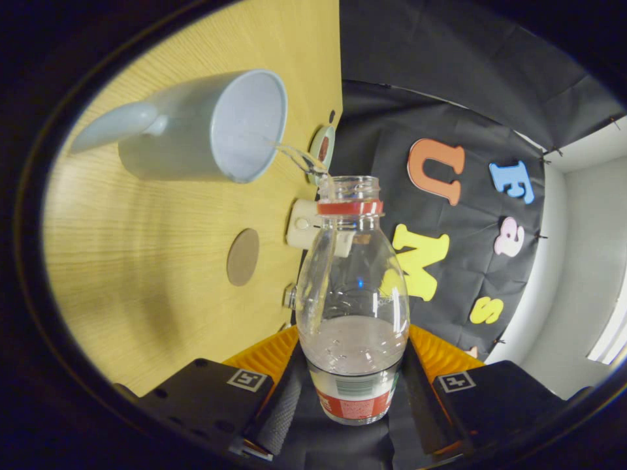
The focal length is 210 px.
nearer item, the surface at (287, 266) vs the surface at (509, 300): The surface at (287, 266)
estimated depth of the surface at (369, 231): 9.5cm
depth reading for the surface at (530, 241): 81.4cm
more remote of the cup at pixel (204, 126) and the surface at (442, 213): The surface at (442, 213)
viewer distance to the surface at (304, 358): 10.7cm
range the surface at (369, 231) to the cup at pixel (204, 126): 10.1cm
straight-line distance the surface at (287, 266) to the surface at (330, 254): 57.7cm
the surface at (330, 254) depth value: 9.5cm
